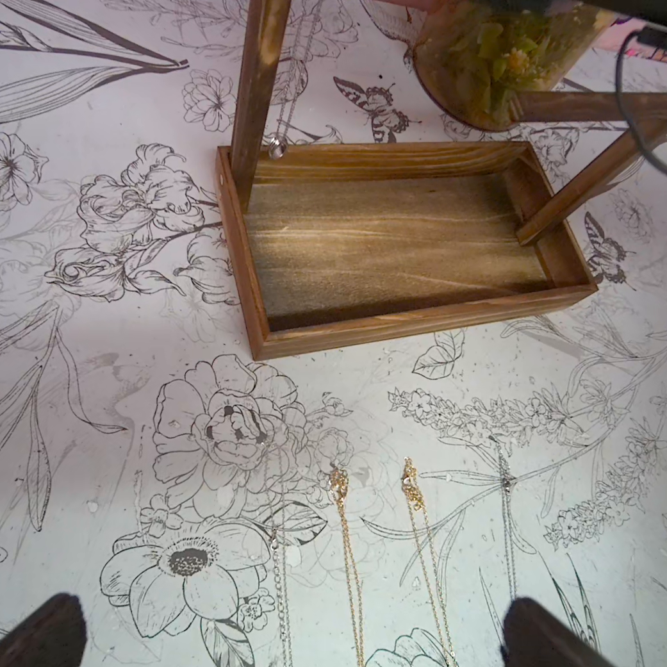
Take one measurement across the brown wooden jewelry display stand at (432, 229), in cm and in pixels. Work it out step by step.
True size ≈ 32.7 cm
Edge pixels: (217, 162), (592, 279)
Size in the image = sqrt((592 - 217)^2 + (279 - 162)^2) = 393 px
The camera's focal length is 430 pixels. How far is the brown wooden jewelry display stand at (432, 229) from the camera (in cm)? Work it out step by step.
Distance = focal length * true size / size in the image = 430 * 32.7 / 393 = 35.8 cm
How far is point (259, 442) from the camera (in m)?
0.298
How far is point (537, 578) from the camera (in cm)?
31.7
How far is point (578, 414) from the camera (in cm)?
37.2
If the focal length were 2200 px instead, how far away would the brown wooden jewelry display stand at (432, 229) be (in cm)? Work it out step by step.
Distance = focal length * true size / size in the image = 2200 * 32.7 / 393 = 183.1 cm
